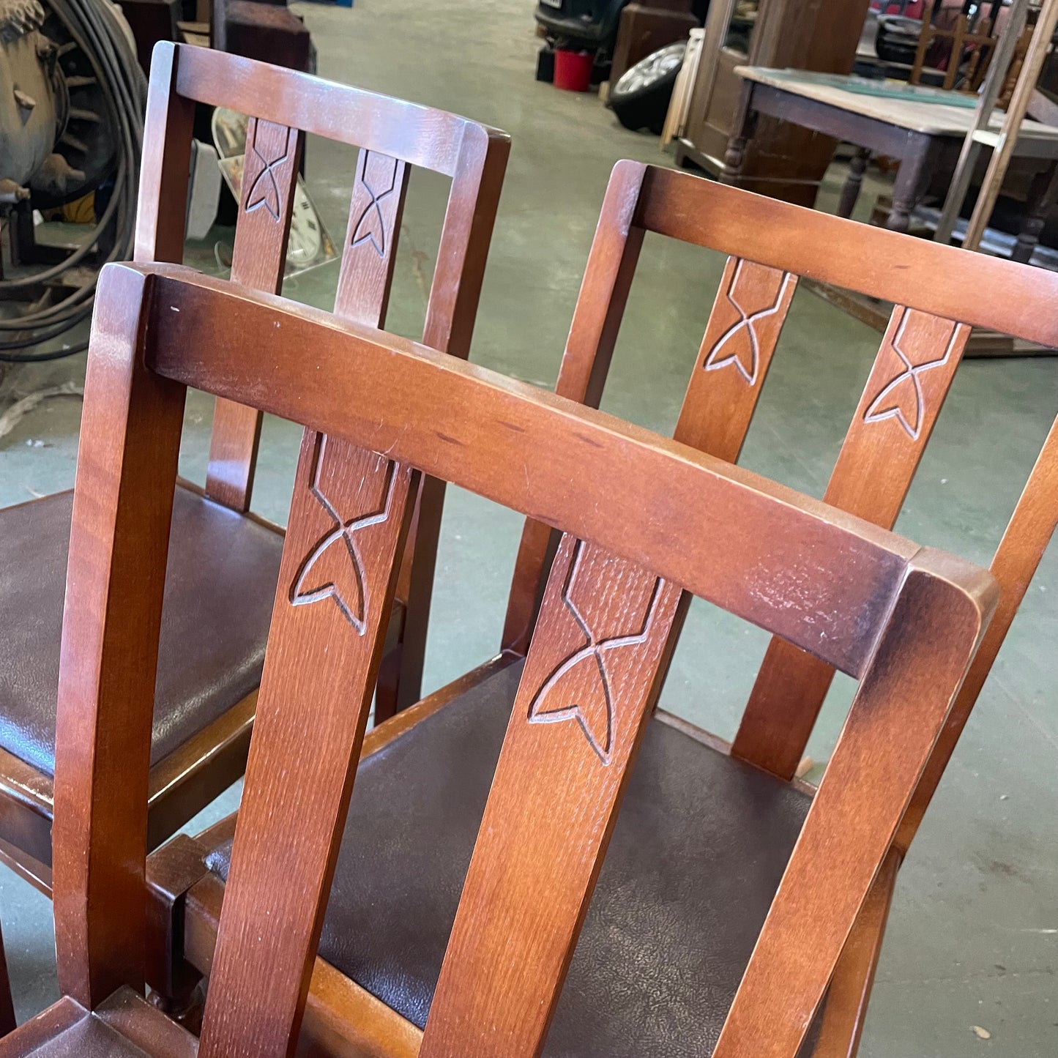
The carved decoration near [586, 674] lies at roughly 707 millimeters from the camera.
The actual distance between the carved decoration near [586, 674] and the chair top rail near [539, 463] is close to 100 millimeters.
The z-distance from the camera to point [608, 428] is 681 millimeters.
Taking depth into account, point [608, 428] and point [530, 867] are 215 millimeters apart.
